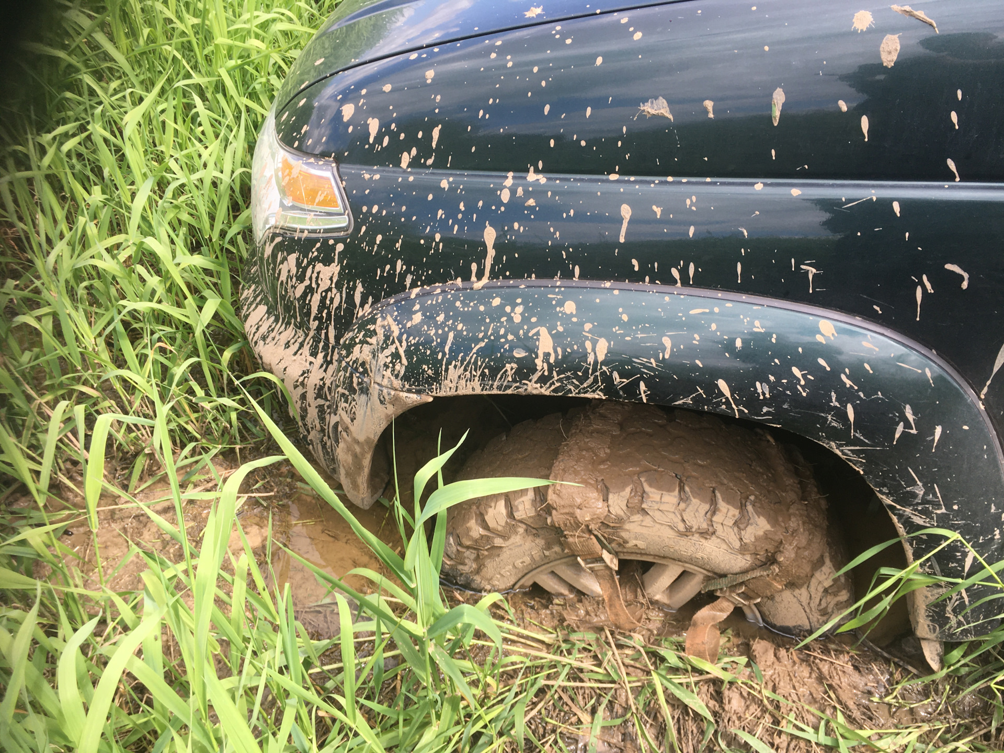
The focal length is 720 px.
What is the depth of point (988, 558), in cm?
98.5
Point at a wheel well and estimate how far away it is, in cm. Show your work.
Location: (513, 411)
Opposite edges: (401, 414), (894, 531)
Span in pixels = √((894 − 401)² + (531 − 414)²) = 507 px
Actual span ≈ 100.8 cm
Distance = focal length × actual span / span in pixels = 720 × 100.8 / 507 = 143.1 cm
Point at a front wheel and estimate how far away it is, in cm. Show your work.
Location: (654, 512)
Opposite edges: (462, 476), (839, 545)
Span in pixels = √((839 − 462)² + (545 − 476)²) = 383 px
Actual span ≈ 62.2 cm
Distance = focal length × actual span / span in pixels = 720 × 62.2 / 383 = 116.9 cm
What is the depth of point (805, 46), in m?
0.864
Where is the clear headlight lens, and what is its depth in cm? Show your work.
Location: (294, 190)
Opposite edges: (254, 150), (343, 233)
Span in pixels = √((343 − 254)² + (233 − 150)²) = 122 px
Actual span ≈ 19.4 cm
Distance = focal length × actual span / span in pixels = 720 × 19.4 / 122 = 114.5 cm
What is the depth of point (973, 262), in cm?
85.7
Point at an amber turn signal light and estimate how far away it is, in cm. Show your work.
Location: (308, 185)
Opposite edges: (279, 166), (341, 207)
Span in pixels = √((341 − 279)² + (207 − 166)²) = 74 px
Actual span ≈ 11.5 cm
Distance = focal length × actual span / span in pixels = 720 × 11.5 / 74 = 111.9 cm
